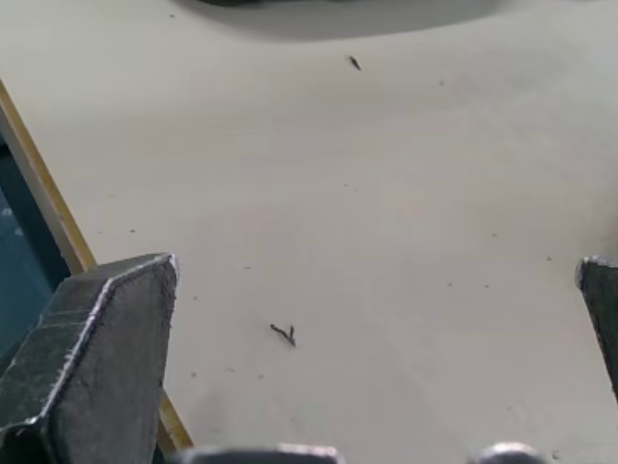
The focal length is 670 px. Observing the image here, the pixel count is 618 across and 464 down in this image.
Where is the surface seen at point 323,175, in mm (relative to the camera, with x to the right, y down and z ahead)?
(4, -15, 181)

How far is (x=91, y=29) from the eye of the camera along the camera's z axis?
195 millimetres

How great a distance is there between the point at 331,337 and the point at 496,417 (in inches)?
1.60

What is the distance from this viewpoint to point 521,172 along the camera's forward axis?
203 mm

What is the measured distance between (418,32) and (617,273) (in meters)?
0.168

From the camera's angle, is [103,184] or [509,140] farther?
[509,140]

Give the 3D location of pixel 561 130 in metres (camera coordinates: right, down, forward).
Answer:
(0.086, -0.035, 0.221)

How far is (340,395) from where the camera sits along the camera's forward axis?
0.456 feet

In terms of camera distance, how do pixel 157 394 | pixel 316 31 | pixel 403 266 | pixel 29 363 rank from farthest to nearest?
1. pixel 316 31
2. pixel 403 266
3. pixel 157 394
4. pixel 29 363

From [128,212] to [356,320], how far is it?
2.33 inches

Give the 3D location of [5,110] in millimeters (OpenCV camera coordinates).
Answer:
(-76, -31, 170)

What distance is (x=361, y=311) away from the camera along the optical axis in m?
0.155

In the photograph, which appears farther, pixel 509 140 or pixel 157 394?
pixel 509 140

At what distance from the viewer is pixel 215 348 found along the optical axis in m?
0.140

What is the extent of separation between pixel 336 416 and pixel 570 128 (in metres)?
0.141

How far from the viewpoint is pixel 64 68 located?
18.2 centimetres

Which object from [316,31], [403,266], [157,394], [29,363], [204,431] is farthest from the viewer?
[316,31]

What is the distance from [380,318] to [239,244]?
0.038 meters

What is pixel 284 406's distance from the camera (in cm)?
13.5

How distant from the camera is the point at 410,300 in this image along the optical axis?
160 mm

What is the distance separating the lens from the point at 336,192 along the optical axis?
17.8 cm

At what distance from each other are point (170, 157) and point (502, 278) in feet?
0.302

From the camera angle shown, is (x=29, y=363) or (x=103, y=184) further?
(x=103, y=184)
